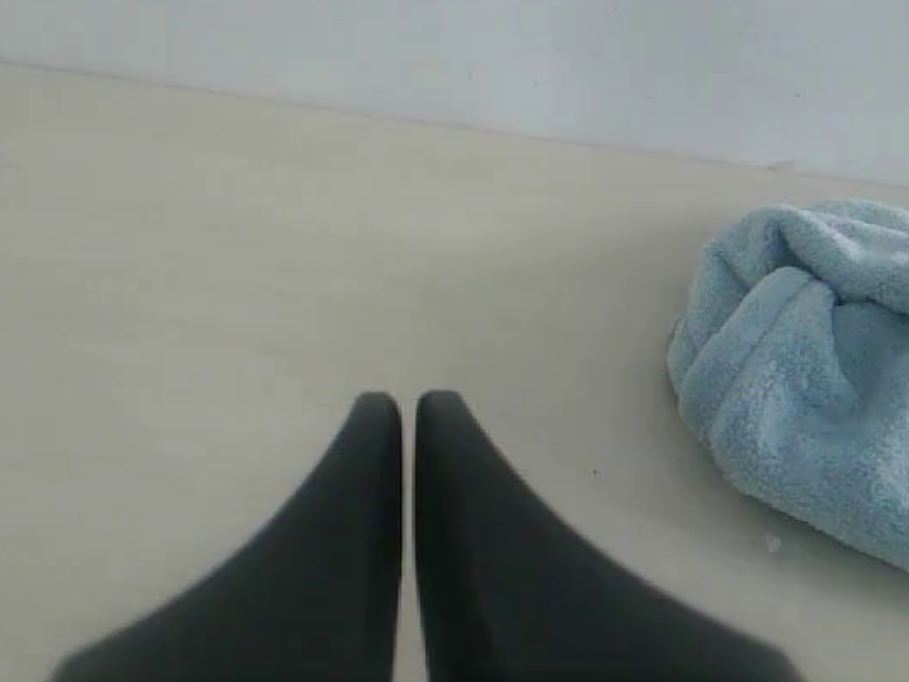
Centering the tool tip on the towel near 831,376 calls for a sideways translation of 0.170 meters right.
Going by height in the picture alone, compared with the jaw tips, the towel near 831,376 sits higher.
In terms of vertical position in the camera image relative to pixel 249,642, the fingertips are further up.
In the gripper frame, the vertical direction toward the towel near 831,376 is down.
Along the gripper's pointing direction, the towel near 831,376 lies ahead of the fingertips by 0.206 meters.
